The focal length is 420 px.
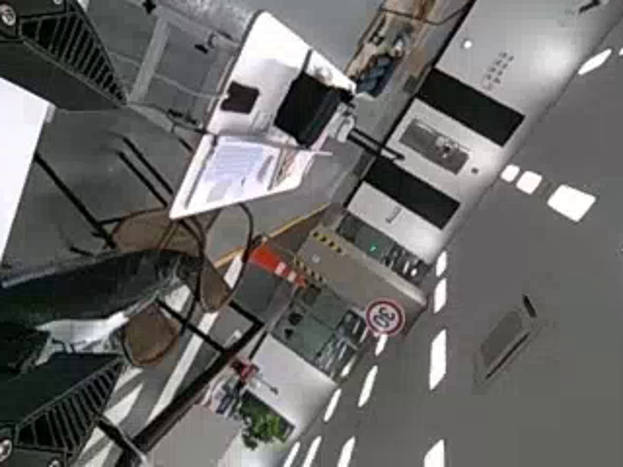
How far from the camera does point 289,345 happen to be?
11.19 metres

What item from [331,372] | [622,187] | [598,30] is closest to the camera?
[622,187]

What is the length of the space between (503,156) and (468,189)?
907 mm

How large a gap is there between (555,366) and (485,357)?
1143mm

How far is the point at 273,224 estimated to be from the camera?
5523mm

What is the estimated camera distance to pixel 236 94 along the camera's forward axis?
42.59 inches

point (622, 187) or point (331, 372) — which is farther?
point (331, 372)

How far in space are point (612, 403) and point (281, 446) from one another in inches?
367.72

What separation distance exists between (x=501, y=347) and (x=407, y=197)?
5.67m

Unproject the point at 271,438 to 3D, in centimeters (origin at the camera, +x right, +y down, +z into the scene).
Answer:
(-98.8, 502.5, 1023.9)

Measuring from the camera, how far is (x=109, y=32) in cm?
145.4

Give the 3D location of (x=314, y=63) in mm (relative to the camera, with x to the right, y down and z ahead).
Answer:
(8, -585, 1443)

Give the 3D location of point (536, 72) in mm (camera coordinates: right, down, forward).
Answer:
(4213, -3032, 8187)

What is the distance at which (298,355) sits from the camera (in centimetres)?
1121.2

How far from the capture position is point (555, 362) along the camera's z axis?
3056mm

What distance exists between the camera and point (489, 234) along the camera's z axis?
6.81 metres

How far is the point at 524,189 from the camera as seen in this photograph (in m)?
6.55

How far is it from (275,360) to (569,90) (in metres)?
8.84

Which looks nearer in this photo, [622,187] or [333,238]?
[622,187]

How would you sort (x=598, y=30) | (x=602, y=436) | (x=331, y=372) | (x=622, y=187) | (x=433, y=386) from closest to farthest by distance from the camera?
1. (x=602, y=436)
2. (x=622, y=187)
3. (x=433, y=386)
4. (x=598, y=30)
5. (x=331, y=372)

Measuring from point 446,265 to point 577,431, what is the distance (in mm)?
5956

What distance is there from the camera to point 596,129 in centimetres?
523.9

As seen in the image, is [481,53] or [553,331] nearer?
[553,331]
